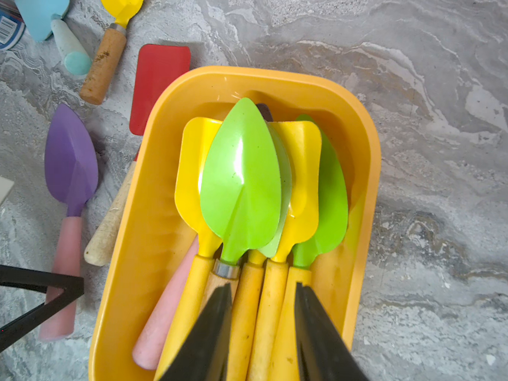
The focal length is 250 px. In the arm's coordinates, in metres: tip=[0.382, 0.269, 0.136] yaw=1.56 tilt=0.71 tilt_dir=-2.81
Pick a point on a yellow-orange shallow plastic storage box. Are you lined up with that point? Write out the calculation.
Yellow-orange shallow plastic storage box: pixel (148, 206)
Where the gripper would land if it went straight down: (304, 255)
Offset right in the picture ≈ -0.115 m
Offset up in the picture ≈ 0.034 m
Picture right, in the arm's axes = (cos(yaw), sin(yaw)) = (cos(1.56), sin(1.56)) = (0.011, 1.000)
Picture up, in the arm's axes = (-sin(yaw), cos(yaw)) = (-1.000, 0.011)
Move = offset right * picture right + offset up * picture up = -0.115 * (0.011, 1.000) + 0.034 * (-1.000, 0.011) = (-0.035, -0.115) m
Goal = tip + move = (0.382, 0.269) + (-0.035, -0.115) = (0.347, 0.154) m
Distance to move = sqrt((-0.035)^2 + (-0.115)^2) = 0.120 m
Lined up (within 0.02 m)? 0.120 >= 0.02, so no
